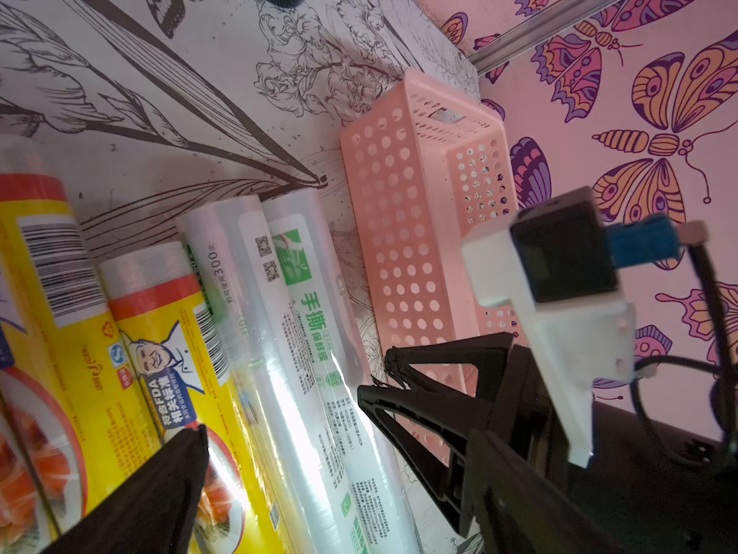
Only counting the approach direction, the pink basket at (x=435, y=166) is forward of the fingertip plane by 37.1 centimetres.
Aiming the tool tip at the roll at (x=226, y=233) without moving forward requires 5.8 centimetres to the left and 3.2 centimetres up.
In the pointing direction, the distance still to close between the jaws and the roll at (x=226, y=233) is 8.9 centimetres.
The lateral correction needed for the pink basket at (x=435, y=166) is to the right.
